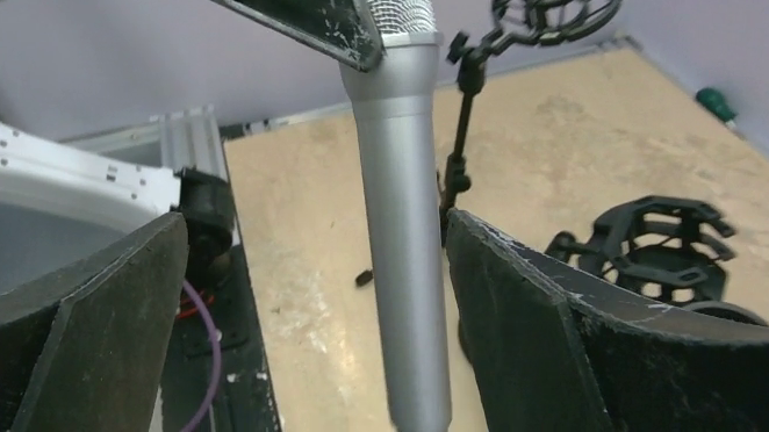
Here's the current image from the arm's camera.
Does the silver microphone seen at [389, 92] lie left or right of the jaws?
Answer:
Right.
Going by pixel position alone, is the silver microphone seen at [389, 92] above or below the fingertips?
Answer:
Above.
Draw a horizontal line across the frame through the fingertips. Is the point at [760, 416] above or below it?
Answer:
Below.
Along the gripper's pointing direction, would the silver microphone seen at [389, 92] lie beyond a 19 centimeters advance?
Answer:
No.
